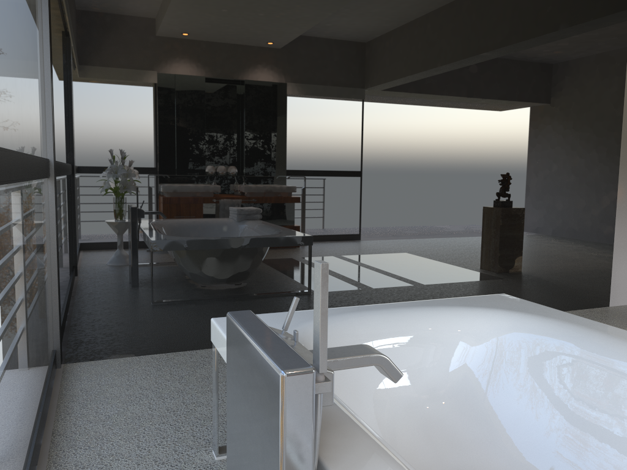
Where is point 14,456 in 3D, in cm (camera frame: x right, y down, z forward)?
(-134, 102, 243)

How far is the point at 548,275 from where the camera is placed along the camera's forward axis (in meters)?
4.09

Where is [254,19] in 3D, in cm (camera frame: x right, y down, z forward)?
(-34, -119, 308)

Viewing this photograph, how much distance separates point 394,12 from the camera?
3.40 meters

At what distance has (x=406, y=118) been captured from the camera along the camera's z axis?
11.5 ft

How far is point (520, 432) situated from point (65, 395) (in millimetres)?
1956

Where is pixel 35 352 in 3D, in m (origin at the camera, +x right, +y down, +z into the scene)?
(-1.65, 0.73, 3.23)

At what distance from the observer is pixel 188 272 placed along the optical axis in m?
3.09

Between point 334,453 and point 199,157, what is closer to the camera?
point 334,453

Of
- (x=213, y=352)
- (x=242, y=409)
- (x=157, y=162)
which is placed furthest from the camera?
(x=157, y=162)

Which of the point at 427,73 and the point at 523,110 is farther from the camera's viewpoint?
the point at 523,110

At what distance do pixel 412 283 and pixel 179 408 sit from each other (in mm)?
1838

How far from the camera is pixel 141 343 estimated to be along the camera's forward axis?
9.94 feet

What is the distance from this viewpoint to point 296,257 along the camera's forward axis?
3.32 metres

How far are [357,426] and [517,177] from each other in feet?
10.4

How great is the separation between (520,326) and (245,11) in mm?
2217

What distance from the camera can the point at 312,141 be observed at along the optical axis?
3.28 metres

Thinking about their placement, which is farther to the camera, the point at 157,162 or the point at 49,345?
the point at 49,345

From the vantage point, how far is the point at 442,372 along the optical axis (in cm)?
206

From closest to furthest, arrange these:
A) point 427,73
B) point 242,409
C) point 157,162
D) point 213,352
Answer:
point 242,409
point 213,352
point 157,162
point 427,73

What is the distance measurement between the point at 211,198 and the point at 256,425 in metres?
2.21

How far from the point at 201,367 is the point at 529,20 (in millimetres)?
3166

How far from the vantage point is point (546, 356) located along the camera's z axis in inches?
76.1
